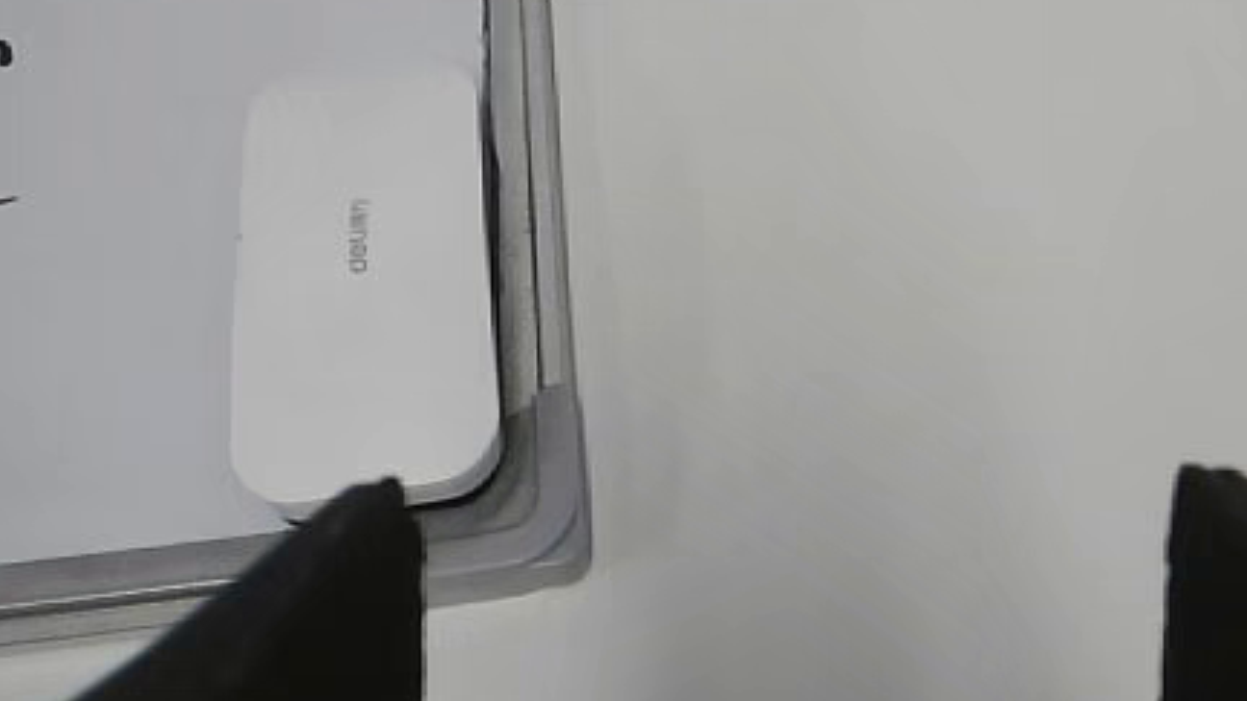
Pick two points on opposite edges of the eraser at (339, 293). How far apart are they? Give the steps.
Real size ≈ 6.1 cm
Endpoints: (235, 299), (488, 285)
Size in the image = √((488 − 235)² + (299 − 285)²) = 253 px
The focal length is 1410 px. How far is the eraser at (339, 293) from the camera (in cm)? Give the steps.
Distance = focal length × real size ÷ size in the image = 1410 × 6.1 ÷ 253 = 34.0 cm
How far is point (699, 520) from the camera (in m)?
0.36
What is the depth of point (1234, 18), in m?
0.47
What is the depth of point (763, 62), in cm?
44.9
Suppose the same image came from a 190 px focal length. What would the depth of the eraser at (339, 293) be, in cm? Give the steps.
Distance = focal length × real size ÷ size in the image = 190 × 6.1 ÷ 253 = 4.6 cm
